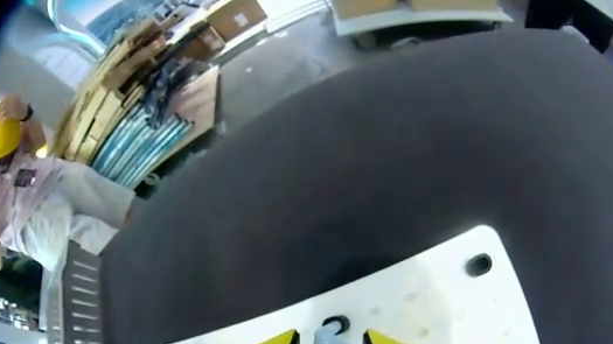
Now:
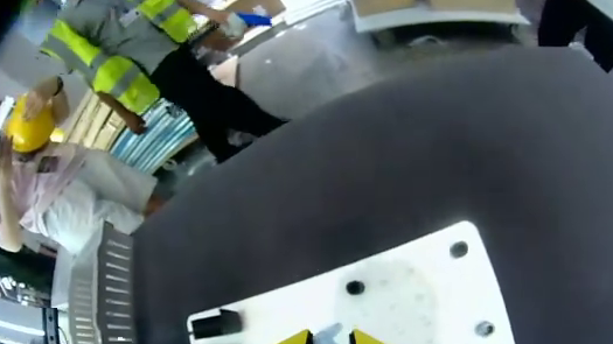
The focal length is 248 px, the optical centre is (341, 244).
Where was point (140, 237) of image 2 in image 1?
[107, 257]
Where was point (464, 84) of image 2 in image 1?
[460, 62]
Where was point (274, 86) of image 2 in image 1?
[255, 95]
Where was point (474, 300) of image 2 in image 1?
[501, 329]
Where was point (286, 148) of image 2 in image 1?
[250, 146]
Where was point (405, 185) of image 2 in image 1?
[399, 180]
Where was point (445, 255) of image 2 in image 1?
[460, 272]
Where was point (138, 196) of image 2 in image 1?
[116, 211]
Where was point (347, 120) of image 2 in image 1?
[322, 107]
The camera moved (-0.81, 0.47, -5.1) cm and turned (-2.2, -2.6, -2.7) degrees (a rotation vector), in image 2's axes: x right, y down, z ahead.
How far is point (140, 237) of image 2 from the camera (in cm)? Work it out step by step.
Same point in image 1: (107, 257)
Lens distortion: too large to triangulate
Estimated depth ≈ 32.1 cm
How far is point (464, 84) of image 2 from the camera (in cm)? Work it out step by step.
Same point in image 1: (460, 62)
Lens distortion: too large to triangulate
Estimated depth ≈ 19.6 cm
